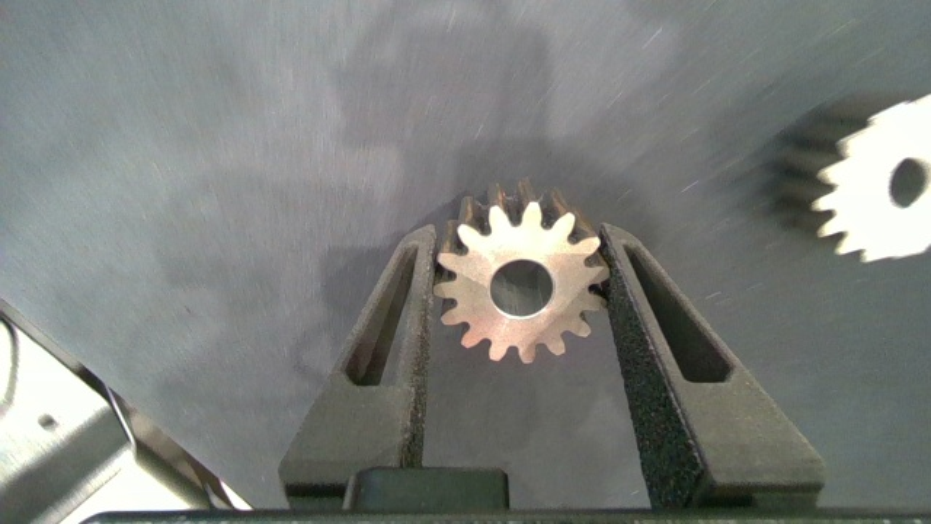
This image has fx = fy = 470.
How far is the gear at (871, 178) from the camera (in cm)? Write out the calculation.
True span ≈ 3.9 cm
Opposite edges: (871, 118), (871, 261)
Apparent span = 261 - 118 = 143 px
Distance from the camera = focal length × true span / apparent span = 470 × 3.9 / 143 = 12.8 cm
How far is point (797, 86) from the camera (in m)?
0.134
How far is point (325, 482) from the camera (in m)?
0.062
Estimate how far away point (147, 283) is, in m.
0.156
